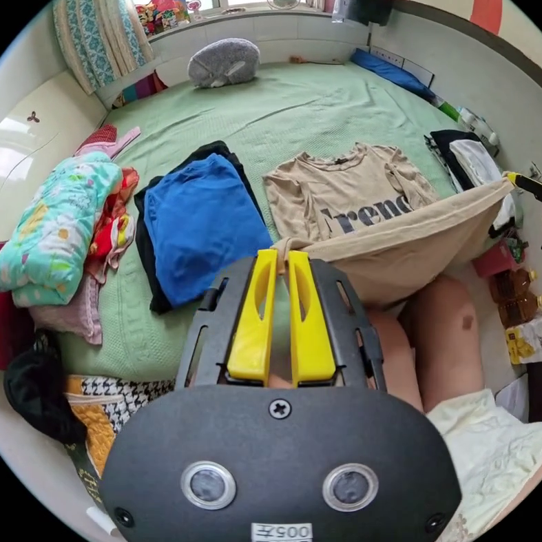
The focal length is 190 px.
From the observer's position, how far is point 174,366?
1.320ft

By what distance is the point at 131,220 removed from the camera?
1.645ft

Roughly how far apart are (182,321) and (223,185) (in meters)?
0.337

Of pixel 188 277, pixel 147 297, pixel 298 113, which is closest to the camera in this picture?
pixel 188 277

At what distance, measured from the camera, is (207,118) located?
68.2 centimetres

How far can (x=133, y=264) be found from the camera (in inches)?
18.37

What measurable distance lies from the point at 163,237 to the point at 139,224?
0.146m

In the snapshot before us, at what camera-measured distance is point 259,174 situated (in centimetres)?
52.1

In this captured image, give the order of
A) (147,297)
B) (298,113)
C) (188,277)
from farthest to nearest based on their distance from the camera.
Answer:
(298,113), (147,297), (188,277)

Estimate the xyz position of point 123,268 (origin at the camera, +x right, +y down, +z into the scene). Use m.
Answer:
(-0.422, -0.001, 0.465)

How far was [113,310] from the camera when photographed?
42.5cm

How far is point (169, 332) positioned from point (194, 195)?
329mm

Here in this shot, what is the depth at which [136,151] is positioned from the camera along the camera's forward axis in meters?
0.664

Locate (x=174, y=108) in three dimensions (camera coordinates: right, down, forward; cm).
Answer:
(-56.9, -90.4, 78.1)

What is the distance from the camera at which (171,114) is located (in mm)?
750

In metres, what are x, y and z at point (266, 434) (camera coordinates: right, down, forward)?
(-0.002, 0.046, 0.044)

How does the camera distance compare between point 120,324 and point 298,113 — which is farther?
point 298,113

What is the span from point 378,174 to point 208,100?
3.149 feet

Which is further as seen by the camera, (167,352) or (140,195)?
(140,195)

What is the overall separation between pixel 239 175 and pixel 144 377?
1.885 feet

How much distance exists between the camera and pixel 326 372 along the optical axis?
0.210 feet

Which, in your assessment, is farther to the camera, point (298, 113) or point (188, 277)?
point (298, 113)

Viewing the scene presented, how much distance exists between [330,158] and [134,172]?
743mm
